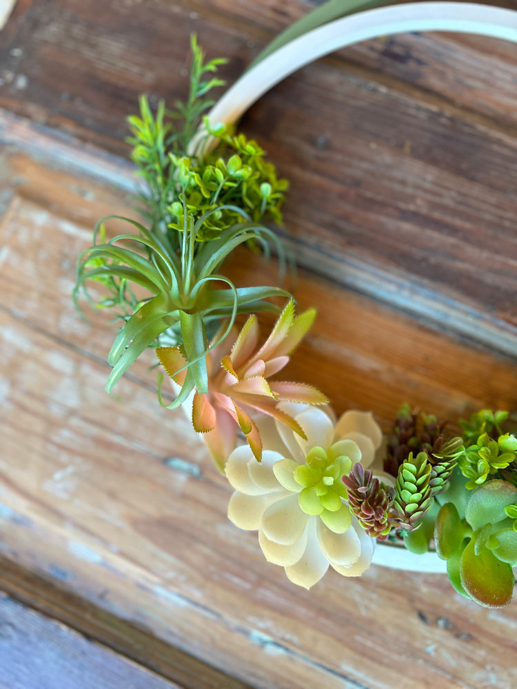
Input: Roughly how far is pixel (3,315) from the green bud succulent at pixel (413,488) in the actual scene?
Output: 32.3 centimetres.
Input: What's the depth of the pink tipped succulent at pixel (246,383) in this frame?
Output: 39.9 centimetres.
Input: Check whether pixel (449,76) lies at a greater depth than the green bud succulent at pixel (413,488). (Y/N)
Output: Y.
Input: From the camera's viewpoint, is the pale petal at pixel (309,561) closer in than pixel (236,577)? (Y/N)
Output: Y.
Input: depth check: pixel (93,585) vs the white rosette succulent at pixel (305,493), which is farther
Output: Pixel (93,585).
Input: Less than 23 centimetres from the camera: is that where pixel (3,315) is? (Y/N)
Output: N.
